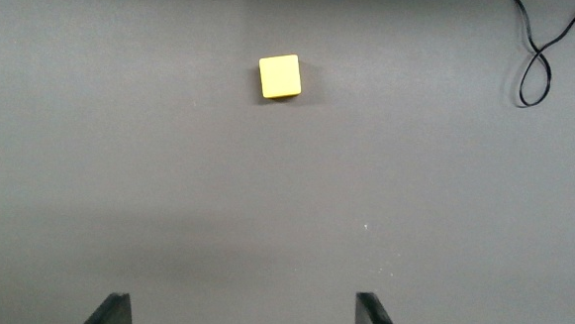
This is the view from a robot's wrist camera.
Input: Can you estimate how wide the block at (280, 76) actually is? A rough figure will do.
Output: approx. 53 mm
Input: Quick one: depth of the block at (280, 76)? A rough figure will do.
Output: approx. 495 mm
